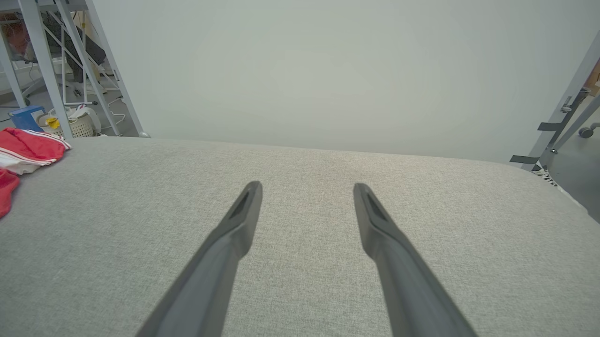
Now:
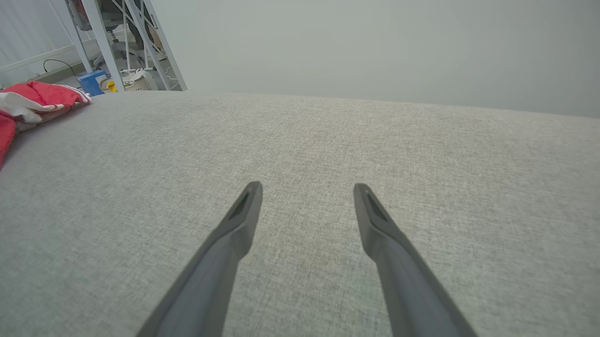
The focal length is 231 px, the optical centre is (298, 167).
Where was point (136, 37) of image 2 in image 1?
[73, 69]
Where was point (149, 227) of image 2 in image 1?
[162, 225]
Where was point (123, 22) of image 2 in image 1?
[61, 55]
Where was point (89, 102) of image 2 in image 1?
[69, 148]
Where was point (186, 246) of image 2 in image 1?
[186, 231]
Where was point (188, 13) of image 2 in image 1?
[150, 72]
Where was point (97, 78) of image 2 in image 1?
[33, 114]
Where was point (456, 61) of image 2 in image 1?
[346, 120]
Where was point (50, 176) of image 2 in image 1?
[70, 205]
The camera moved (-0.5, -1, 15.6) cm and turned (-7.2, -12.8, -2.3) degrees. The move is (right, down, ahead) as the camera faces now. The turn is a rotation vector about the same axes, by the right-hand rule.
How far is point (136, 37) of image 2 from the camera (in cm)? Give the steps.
Same point in image 1: (73, 69)
Lens distortion: too large to triangulate
Depth: about 181.2 cm
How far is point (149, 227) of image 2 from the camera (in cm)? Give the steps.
Same point in image 1: (162, 225)
Lens distortion: small
Corrected for the turn = (162, 225) rotated by (7.2, 12.8, 2.3) degrees = (225, 187)
Shift in x = 225 - 149 = 76 px
Pixels from centre = 225 - 298 = -73 px
Depth = (focal length * move right - pixels from centre * move ahead) / shift = (231 * (-0.5) - (-73) * 15.6) / 76 = (-115.5 - (-1138.8)) / 76 = 1023.3 / 76 = 13.5 cm
